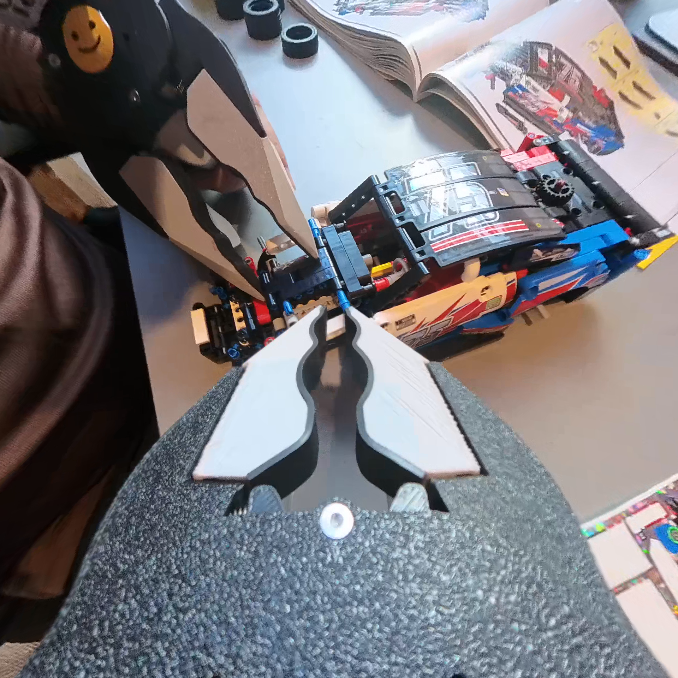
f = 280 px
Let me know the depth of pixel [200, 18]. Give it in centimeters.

Pixel [200, 18] sits about 37 centimeters away.

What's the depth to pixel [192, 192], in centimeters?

Estimated at 17 centimeters.

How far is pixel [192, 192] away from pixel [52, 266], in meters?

Straight line: 0.15 meters.

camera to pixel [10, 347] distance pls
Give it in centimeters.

It's roughly 18 centimeters from the lens.

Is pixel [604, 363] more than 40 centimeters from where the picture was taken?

no

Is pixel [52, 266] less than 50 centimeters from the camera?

yes

